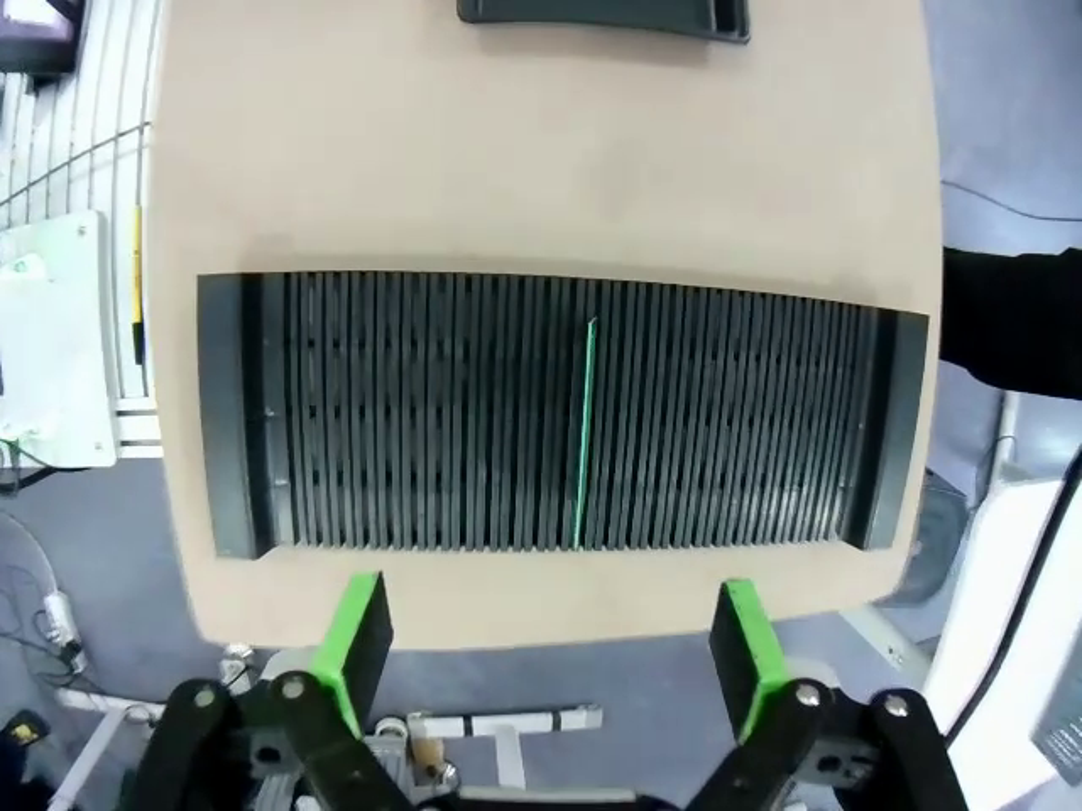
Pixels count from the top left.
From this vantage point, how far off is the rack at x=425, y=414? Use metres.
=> 0.365 metres.
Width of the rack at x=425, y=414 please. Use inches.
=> About 6.9 inches across.
